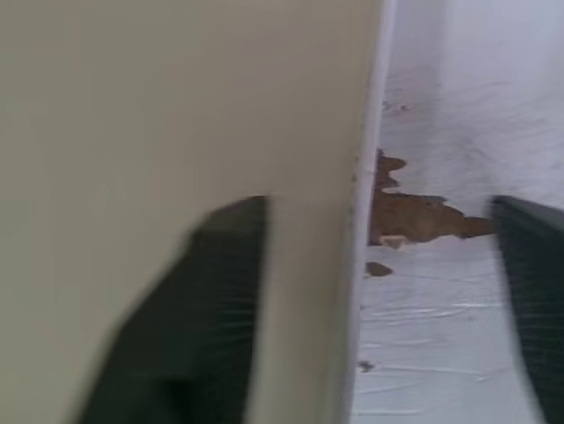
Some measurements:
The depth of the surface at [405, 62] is 10 centimetres.
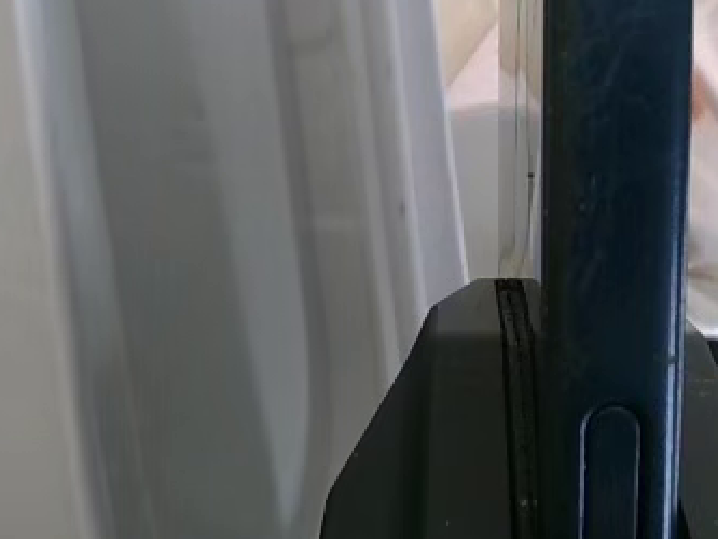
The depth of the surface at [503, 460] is 7 centimetres.
